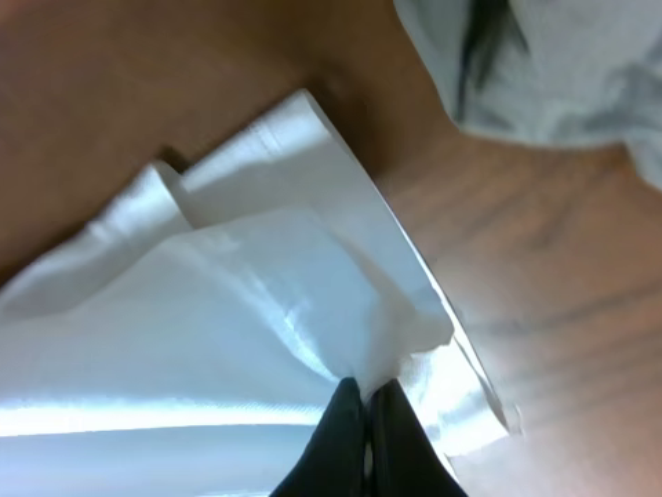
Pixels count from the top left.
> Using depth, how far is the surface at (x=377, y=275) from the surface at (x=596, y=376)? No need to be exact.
~118 millimetres
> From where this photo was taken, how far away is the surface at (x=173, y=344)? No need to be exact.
That's 188 millimetres.
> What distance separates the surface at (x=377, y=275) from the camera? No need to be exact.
The camera is 185 millimetres from the surface at (x=377, y=275).
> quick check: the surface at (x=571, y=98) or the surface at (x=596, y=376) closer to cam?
Going with the surface at (x=571, y=98).
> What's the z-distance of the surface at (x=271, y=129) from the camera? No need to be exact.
Estimated at 174 millimetres.
